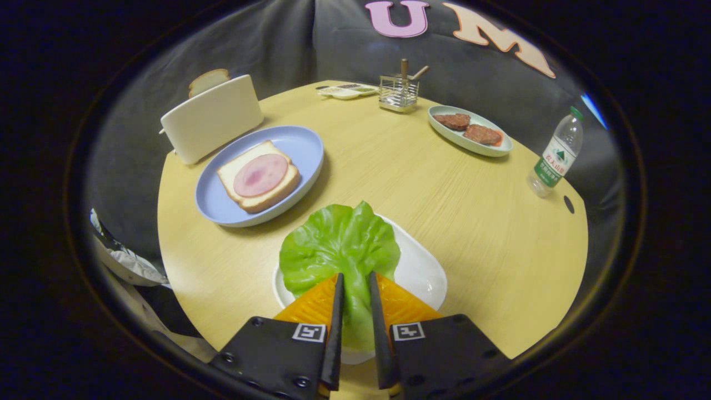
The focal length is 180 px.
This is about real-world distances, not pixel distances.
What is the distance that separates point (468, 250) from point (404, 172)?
14.7cm

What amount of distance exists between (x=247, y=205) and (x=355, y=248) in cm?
14.8

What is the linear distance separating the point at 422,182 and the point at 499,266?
16.3 cm

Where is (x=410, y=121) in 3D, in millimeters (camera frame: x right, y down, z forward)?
(109, -214, 346)

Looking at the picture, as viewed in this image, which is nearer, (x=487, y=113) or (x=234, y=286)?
(x=234, y=286)

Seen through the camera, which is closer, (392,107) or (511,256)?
(511,256)

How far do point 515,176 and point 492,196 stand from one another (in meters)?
0.111

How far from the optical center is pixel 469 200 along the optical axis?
0.217m

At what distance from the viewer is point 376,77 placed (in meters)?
0.571

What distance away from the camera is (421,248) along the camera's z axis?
0.172 m

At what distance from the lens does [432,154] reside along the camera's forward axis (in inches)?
10.82

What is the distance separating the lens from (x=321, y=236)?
0.164 meters

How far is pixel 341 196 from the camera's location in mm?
228

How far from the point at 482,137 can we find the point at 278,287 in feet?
1.439

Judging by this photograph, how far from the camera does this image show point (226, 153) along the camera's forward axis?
0.824ft

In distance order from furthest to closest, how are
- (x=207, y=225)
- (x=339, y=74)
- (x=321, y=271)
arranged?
(x=339, y=74) > (x=207, y=225) > (x=321, y=271)

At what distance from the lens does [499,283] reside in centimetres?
14.5

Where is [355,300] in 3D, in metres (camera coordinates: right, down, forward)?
(-0.004, 0.080, 0.120)

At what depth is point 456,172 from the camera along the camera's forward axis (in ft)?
0.814

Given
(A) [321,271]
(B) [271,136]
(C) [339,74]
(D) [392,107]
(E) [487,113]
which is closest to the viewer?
(A) [321,271]

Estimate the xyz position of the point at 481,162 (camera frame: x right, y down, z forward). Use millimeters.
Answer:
(218, -92, 266)

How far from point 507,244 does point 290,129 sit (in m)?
0.390
